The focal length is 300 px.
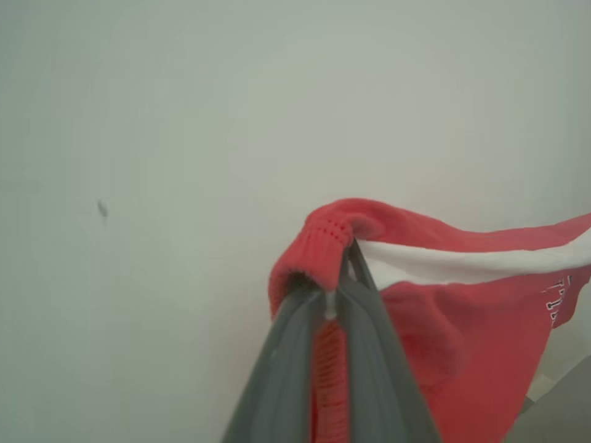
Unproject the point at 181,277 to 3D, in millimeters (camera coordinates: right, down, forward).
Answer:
(-74, 37, 207)

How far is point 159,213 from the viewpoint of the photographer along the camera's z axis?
19.5 centimetres

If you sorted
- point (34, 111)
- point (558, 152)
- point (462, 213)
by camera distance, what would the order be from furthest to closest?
point (558, 152), point (462, 213), point (34, 111)

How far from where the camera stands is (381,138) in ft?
0.814

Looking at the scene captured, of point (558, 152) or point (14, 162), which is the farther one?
point (558, 152)

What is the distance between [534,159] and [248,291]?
0.378 m

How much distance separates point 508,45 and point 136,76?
1.108 feet

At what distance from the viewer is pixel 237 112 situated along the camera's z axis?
0.660 ft

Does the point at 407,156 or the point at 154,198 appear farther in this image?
the point at 407,156

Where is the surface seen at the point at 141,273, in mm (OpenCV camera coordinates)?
(-95, 33, 197)

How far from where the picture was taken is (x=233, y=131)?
202 millimetres

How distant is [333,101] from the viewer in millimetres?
225

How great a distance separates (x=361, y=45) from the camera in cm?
22.5

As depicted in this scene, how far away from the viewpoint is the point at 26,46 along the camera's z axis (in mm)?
157

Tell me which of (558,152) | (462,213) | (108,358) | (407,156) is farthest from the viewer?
(558,152)

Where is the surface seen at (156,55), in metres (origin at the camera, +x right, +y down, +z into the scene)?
(-0.077, -0.093, 0.178)

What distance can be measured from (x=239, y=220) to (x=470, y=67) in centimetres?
25.6

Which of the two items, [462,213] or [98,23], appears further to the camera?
[462,213]

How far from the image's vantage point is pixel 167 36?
7.04 inches

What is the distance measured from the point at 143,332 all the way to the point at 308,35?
0.227 m

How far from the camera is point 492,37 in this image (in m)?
0.275

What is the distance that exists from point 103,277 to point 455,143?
307 mm
